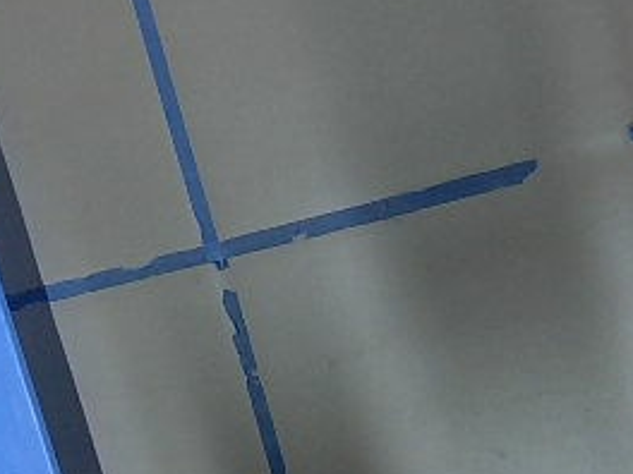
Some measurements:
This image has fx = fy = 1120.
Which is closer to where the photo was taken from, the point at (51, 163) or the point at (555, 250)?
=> the point at (555, 250)
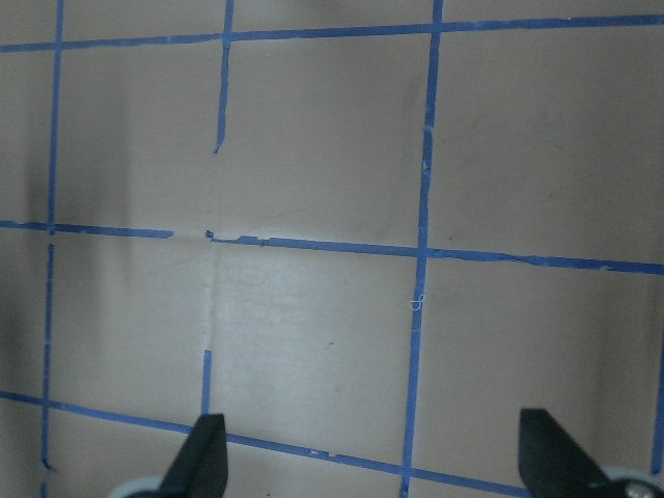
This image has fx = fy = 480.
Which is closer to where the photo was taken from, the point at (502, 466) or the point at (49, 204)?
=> the point at (502, 466)
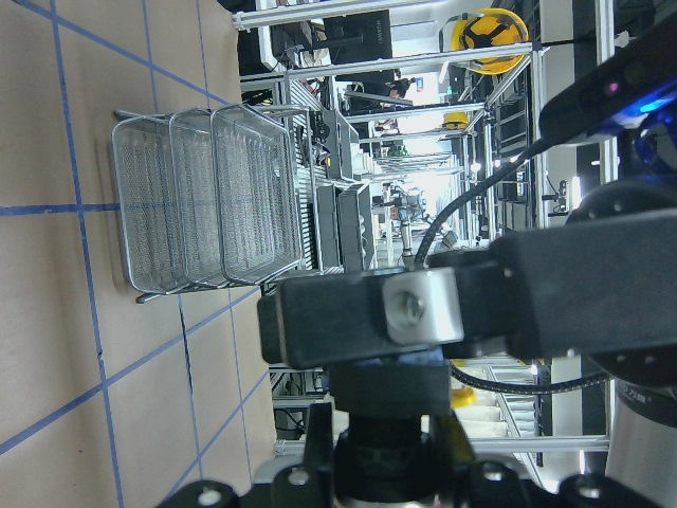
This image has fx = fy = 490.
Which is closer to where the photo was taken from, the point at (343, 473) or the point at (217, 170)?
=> the point at (343, 473)
